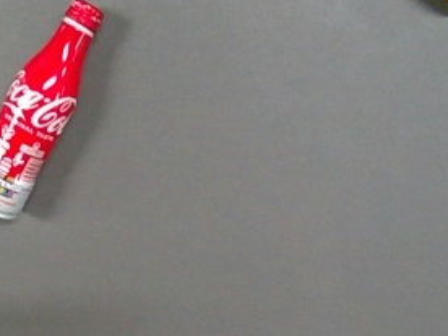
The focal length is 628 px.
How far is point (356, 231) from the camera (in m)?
0.55
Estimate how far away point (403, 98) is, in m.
0.53
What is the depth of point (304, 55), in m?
0.52
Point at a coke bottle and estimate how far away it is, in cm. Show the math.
Pixel: (31, 117)
Edge pixels: (7, 93), (67, 122)
Apparent size = √((67 - 7)² + (122 - 93)²) = 67 px
Real size ≈ 5.2 cm
Depth = focal length · real size / apparent size = 628 · 5.2 / 67 = 48.7 cm
